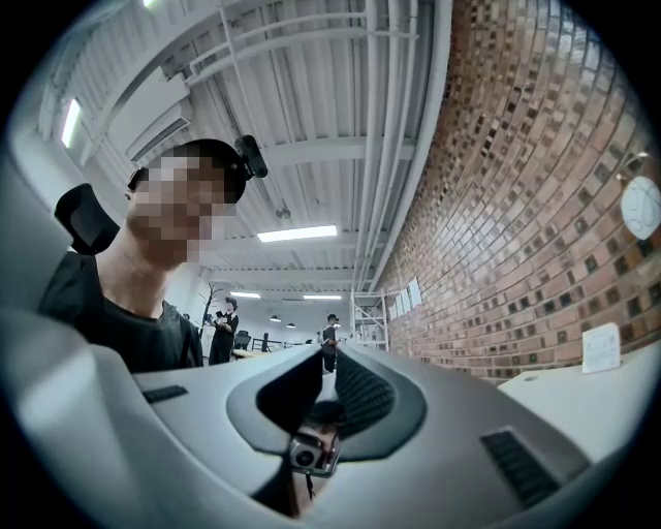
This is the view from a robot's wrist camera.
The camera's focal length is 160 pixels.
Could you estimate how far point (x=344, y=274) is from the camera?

3.968 m

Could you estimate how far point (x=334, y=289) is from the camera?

4.201 m

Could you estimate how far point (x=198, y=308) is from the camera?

3.928 m

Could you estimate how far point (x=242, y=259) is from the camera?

3.737 m

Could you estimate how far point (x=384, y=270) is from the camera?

2.828 m

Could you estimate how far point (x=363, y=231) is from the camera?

2.286 m

